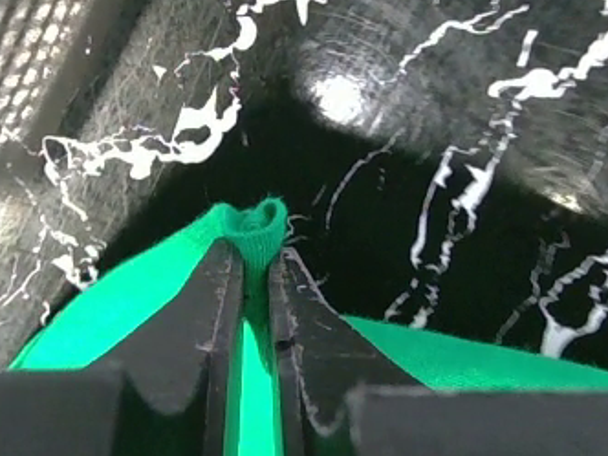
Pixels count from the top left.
Operator: Tell me how far into the scene the surface at (500, 92) sits, measured from the camera. Reply in plain English.
Robot: The surface at (500, 92) sits about 8.8 inches away.
Operator: Depth estimate for the surface at (425, 301), please. Reply in plain English.
Robot: It's 10.1 inches away.
Operator: Of the surface at (83, 325) and the surface at (178, 367), which one is farther from the camera? Reply in plain English.
Robot: That would be the surface at (83, 325).
Operator: Based on this photo, what's the distance between the surface at (83, 325) and the surface at (500, 140)? Reply in plain English.
Robot: Best guess: 5.9 inches.
Operator: What's the z-distance of the surface at (458, 228) from the camera? Reply in plain English.
Robot: 9.6 inches, roughly.
Operator: How much distance separates the camera from the surface at (500, 140)? Reply in plain English.
Robot: Somewhere near 9.1 inches.
Operator: Estimate depth: the surface at (50, 226). Reply in plain English.
Robot: About 9.2 inches from the camera.
